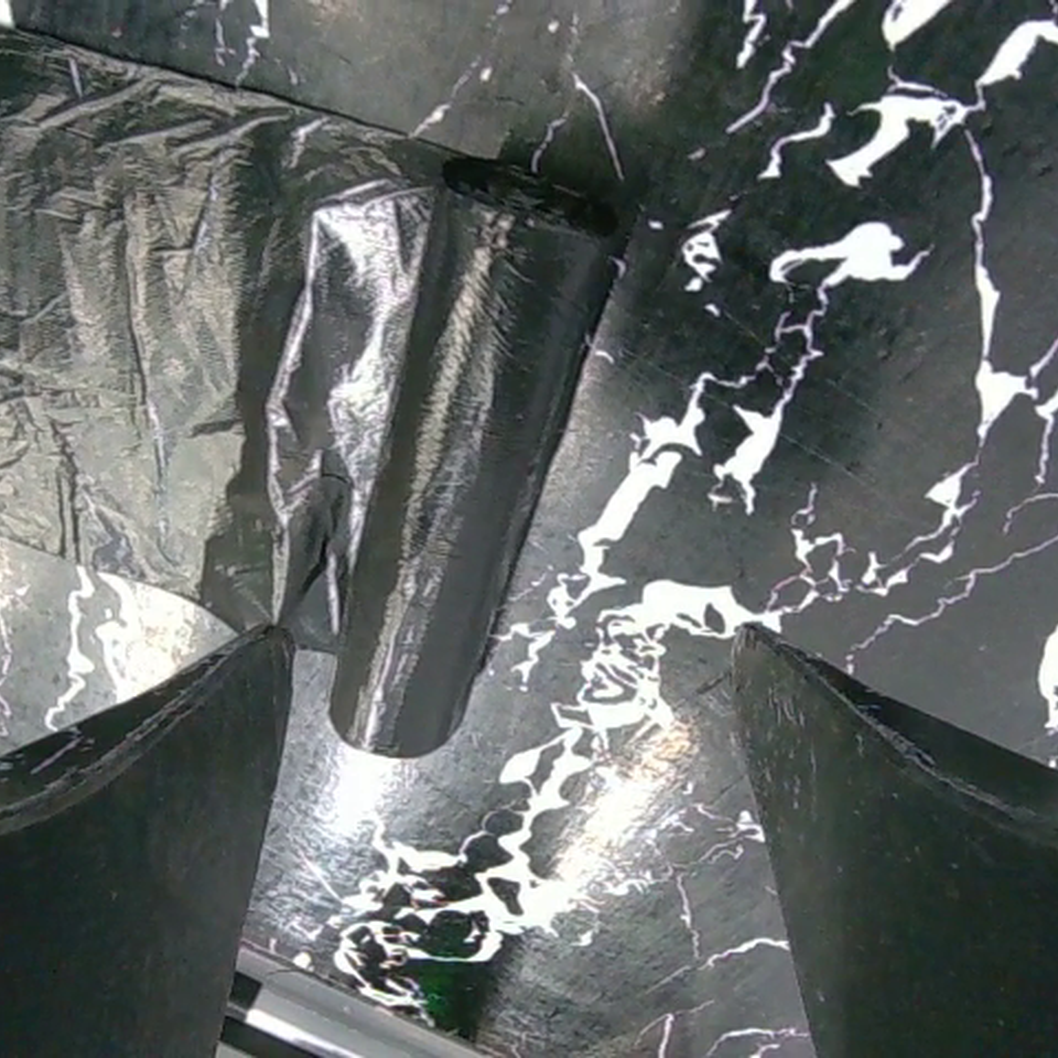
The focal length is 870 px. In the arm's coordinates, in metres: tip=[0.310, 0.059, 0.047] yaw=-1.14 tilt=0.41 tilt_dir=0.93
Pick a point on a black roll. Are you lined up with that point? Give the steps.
Black roll: pixel (519, 258)
Going straight down, the gripper lands at: (555, 537)
Offset right in the picture ~ -0.001 m
Offset up in the picture ~ 0.063 m
Picture right, in the arm's axes = (cos(yaw), sin(yaw)) = (cos(-1.14), sin(-1.14)) = (0.418, -0.909)
Picture up, in the arm's axes = (-sin(yaw), cos(yaw)) = (0.909, 0.418)
Move = offset right * picture right + offset up * picture up = -0.001 * (0.418, -0.909) + 0.063 * (0.909, 0.418) = (0.057, 0.027) m
New position = tip + move = (0.310, 0.059) + (0.057, 0.027) = (0.367, 0.086) m
Distance to move = sqrt(0.057**2 + 0.027**2) = 0.063 m
Lined up (within 0.02 m)? 0.063 >= 0.02, so no
